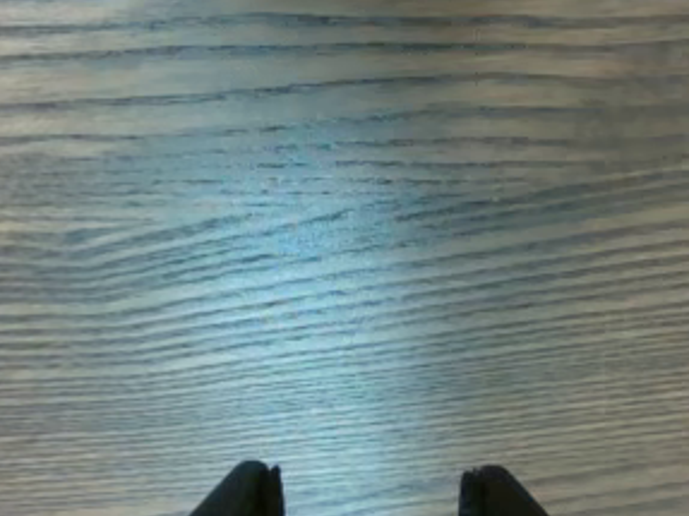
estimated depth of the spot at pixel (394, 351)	18.8cm
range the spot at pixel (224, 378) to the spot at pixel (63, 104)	7.7cm
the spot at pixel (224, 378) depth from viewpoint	19.3cm
